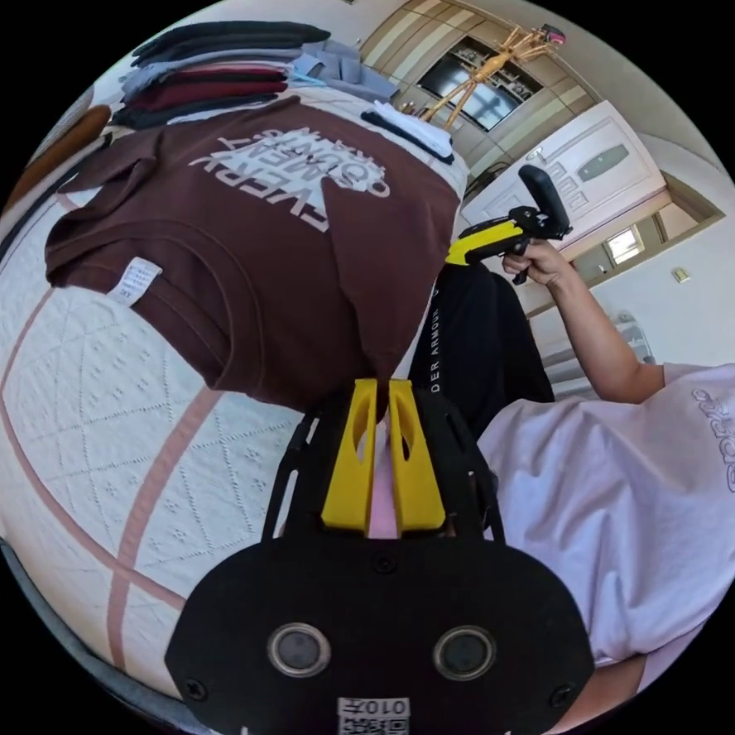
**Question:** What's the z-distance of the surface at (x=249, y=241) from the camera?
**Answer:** 159 millimeters

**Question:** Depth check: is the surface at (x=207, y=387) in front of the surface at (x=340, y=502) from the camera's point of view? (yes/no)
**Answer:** No

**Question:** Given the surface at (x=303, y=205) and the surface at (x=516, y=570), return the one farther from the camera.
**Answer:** The surface at (x=303, y=205)

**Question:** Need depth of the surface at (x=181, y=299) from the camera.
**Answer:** 123 millimeters

